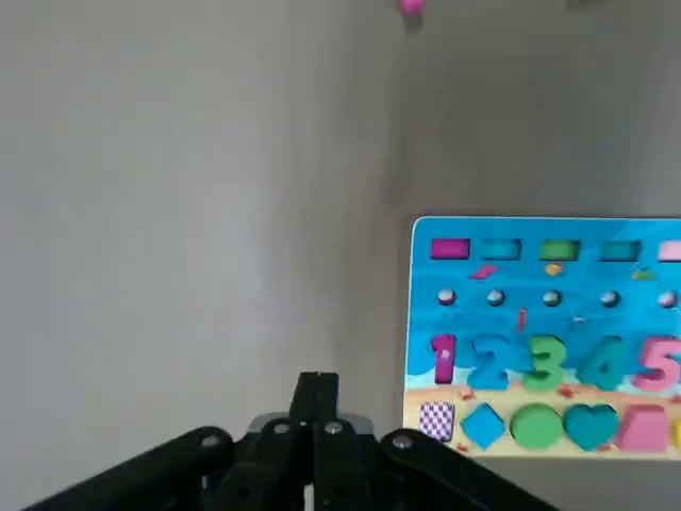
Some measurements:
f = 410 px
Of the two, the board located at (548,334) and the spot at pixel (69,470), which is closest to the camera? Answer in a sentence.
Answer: For the board located at (548,334) versus the spot at pixel (69,470), closer to the camera is the board located at (548,334).
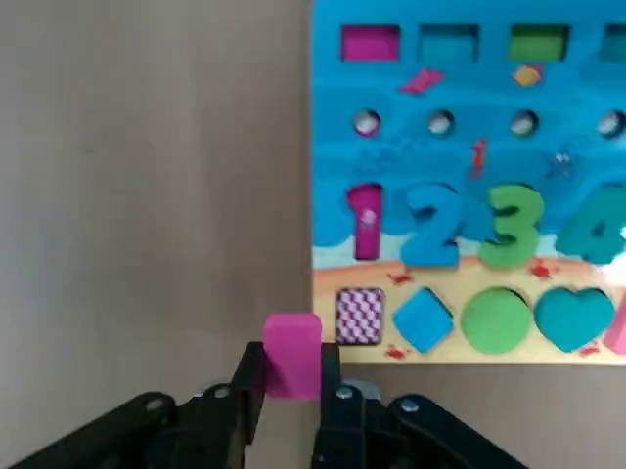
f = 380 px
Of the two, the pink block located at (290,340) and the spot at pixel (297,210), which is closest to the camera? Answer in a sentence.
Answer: For the pink block located at (290,340) versus the spot at pixel (297,210), closer to the camera is the pink block located at (290,340).
